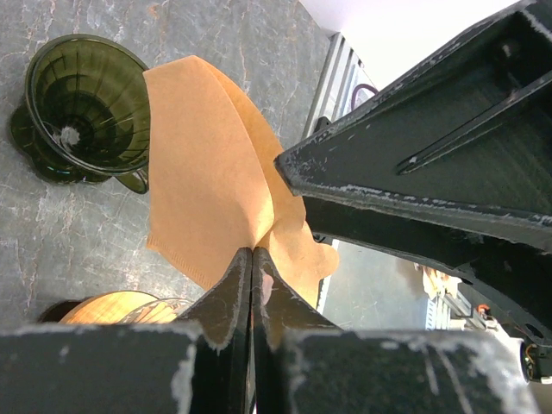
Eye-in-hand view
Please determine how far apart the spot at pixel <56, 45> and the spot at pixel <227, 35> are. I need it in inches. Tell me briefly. Best guess: 11.1 inches.
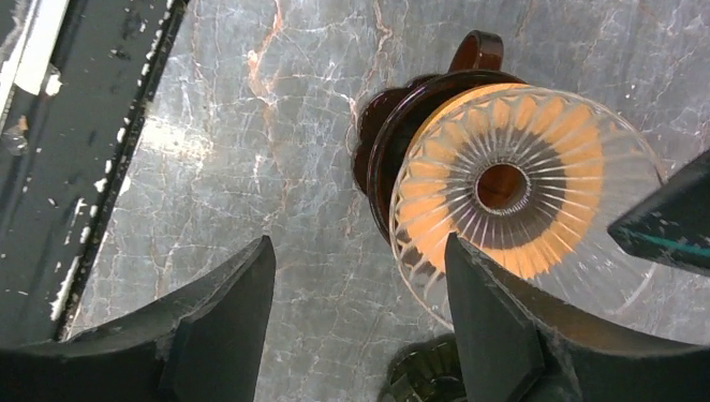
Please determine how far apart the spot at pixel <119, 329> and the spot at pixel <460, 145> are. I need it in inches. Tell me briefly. Best guess: 6.7 inches.
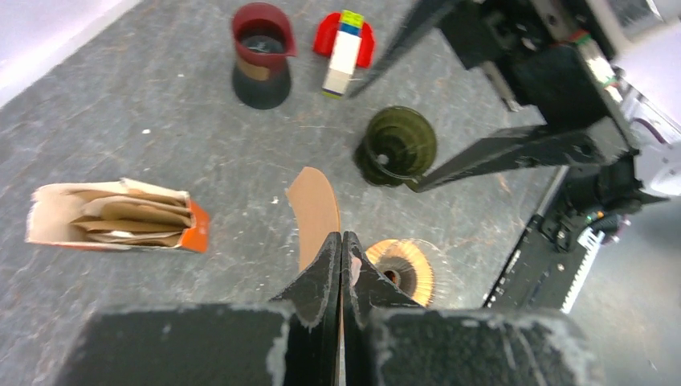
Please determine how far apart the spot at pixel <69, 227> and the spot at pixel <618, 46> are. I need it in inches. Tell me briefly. Best guess: 19.0 inches.
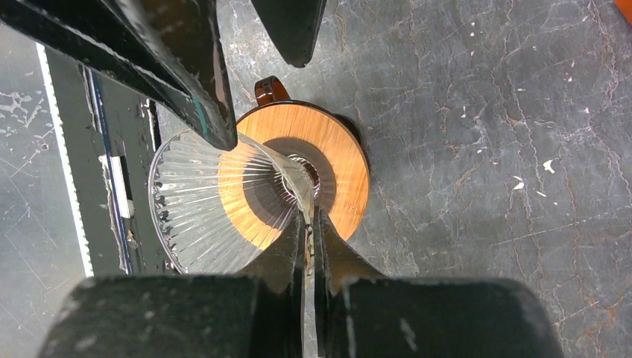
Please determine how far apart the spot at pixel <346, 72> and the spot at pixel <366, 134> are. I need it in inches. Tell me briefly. Best guess: 2.1 inches.
